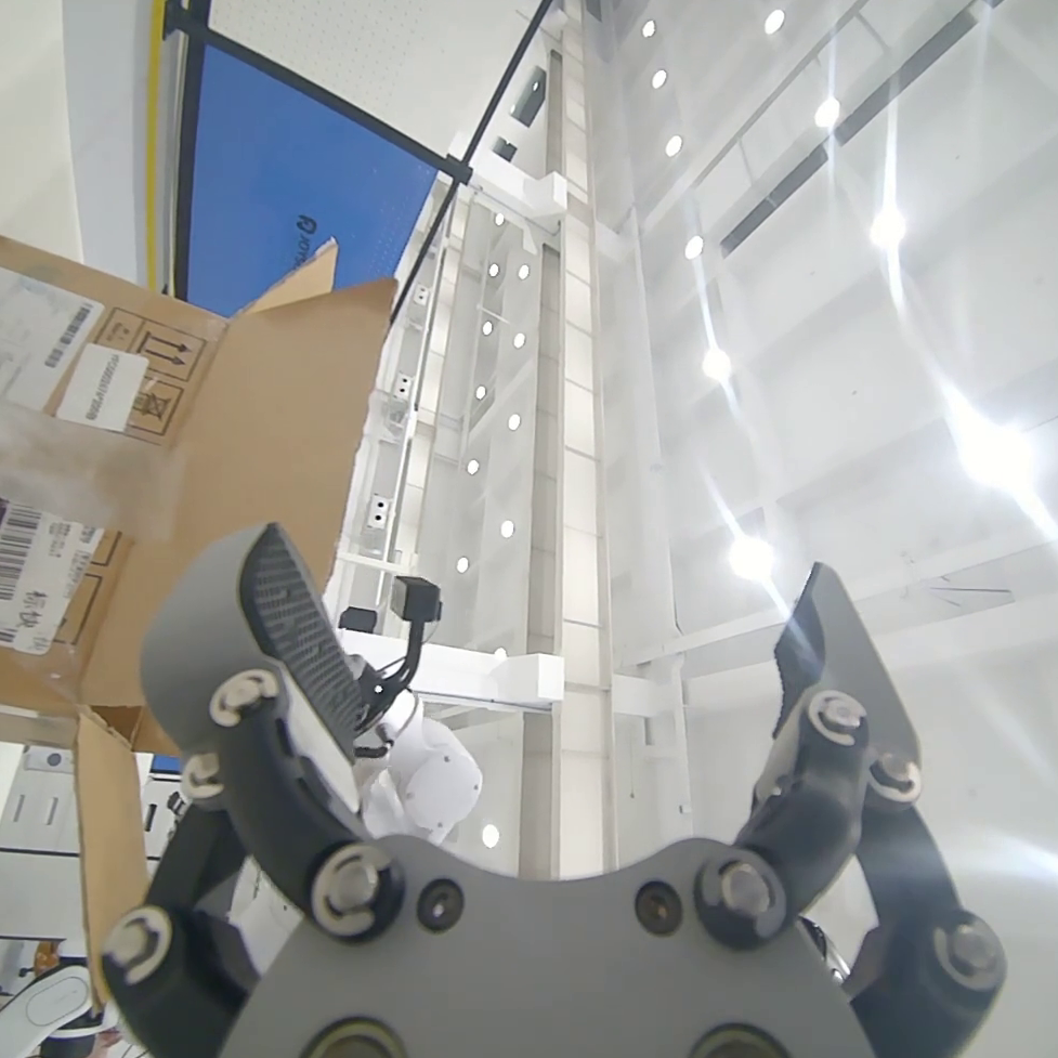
Please report the distance between the lens and the white paper label seen at x=104, y=384.
(A) 11 cm
(B) 25 cm
(C) 56 cm
B

Does the white paper label seen at x=104, y=384 measure less than 2 cm from side to side?
(A) Yes
(B) No
B

Checking: how far is the box seen at x=253, y=404 from the white paper label seen at x=104, y=384?
(A) 8 cm
(B) 4 cm
(C) 15 cm
(D) 2 cm
A

